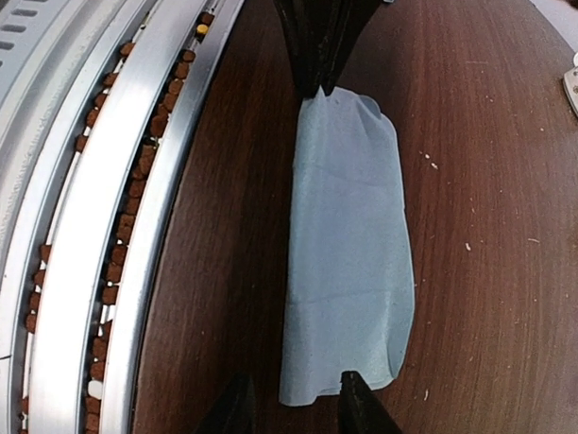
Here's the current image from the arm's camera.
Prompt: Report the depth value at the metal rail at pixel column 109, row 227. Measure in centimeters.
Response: Approx. 10.6 centimeters.

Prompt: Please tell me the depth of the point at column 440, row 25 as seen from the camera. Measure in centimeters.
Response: Approx. 21.0 centimeters.

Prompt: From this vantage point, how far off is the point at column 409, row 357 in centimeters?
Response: Approx. 13.7 centimeters.

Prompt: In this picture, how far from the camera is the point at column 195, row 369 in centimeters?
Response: Approx. 10.6 centimeters.

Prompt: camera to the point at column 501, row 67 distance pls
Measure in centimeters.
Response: Approx. 23.4 centimeters.

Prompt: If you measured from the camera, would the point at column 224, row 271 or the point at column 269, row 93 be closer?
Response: The point at column 224, row 271.

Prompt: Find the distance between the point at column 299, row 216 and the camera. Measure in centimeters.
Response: Approx. 12.4 centimeters.

